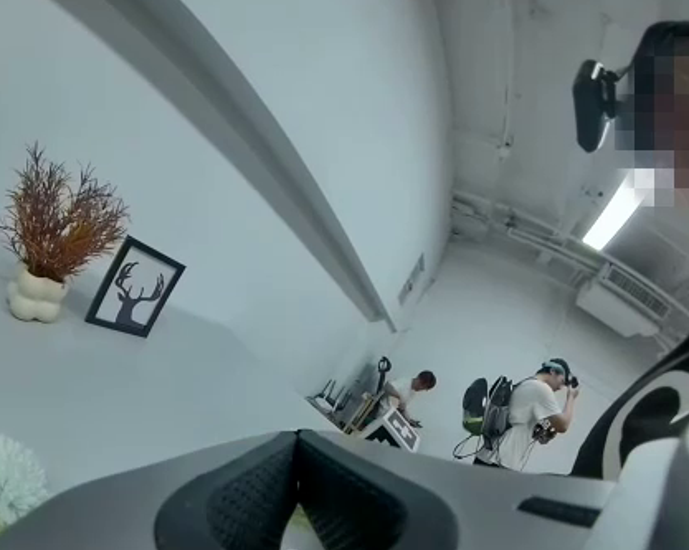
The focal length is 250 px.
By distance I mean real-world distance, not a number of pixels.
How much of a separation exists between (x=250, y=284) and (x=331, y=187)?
1.871ft

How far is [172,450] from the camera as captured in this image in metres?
0.231

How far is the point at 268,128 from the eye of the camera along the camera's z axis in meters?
0.796

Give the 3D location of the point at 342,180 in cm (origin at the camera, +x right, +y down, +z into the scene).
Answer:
(0.0, -43.3, 114.5)

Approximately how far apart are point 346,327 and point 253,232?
4.548ft

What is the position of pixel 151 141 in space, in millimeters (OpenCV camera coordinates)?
(-535, -420, 568)

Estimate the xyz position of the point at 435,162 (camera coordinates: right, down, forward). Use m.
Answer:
(0.756, -0.926, 2.020)

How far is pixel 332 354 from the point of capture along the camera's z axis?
2155 millimetres

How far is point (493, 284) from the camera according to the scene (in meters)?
3.047

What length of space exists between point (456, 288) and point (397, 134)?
7.574 feet

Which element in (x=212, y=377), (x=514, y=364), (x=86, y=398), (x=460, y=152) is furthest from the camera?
(x=514, y=364)

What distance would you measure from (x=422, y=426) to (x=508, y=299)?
6.073 ft

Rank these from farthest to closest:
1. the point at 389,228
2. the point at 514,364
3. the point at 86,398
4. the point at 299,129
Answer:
1. the point at 514,364
2. the point at 389,228
3. the point at 299,129
4. the point at 86,398

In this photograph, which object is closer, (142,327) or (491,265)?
(142,327)

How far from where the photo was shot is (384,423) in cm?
27.9

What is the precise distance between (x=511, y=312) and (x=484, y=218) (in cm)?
115.0

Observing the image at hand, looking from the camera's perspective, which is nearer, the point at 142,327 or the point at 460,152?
the point at 142,327

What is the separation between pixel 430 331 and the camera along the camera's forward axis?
10.005 ft

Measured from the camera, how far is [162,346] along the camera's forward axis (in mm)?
484

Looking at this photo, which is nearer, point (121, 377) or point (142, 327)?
point (121, 377)

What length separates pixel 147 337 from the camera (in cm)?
46.6

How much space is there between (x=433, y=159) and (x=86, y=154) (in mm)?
2146

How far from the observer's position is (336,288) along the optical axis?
1.762 metres
